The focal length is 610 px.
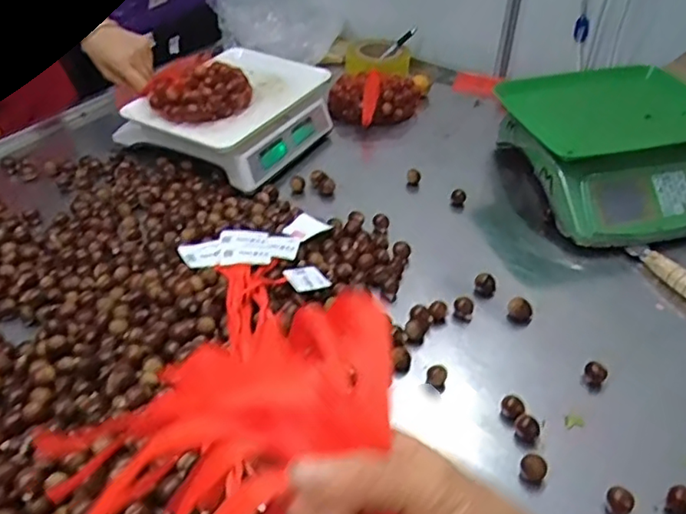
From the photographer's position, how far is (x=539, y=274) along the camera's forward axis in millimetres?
785

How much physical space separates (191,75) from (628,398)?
0.681 m

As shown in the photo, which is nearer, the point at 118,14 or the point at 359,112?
the point at 359,112

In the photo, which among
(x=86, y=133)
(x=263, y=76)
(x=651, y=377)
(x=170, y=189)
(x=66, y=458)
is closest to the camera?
(x=66, y=458)

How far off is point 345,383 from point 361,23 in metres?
1.046

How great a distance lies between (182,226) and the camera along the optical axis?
2.523ft

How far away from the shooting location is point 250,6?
1.153 m

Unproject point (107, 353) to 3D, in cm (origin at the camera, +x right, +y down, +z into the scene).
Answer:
(-24.5, 10.0, 63.1)

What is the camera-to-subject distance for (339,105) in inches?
39.51

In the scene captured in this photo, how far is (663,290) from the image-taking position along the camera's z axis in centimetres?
74.3

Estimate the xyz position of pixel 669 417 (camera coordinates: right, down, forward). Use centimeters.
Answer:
(32.9, 16.2, 61.2)

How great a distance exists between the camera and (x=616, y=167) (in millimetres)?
797

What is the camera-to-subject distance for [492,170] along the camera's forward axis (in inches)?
36.93

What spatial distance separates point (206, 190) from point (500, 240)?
16.44 inches

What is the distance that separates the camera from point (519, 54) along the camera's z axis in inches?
40.86

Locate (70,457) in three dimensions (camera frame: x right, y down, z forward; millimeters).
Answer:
(-228, 168, 507)

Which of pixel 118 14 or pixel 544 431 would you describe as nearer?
pixel 544 431

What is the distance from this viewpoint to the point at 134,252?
0.748m

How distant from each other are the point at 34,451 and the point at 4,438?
0.043 metres

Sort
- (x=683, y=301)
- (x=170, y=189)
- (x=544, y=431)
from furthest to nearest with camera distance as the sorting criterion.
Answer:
1. (x=170, y=189)
2. (x=683, y=301)
3. (x=544, y=431)

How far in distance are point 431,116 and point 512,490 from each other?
2.150 feet

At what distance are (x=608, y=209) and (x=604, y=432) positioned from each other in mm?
308

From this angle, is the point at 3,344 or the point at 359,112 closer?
the point at 3,344
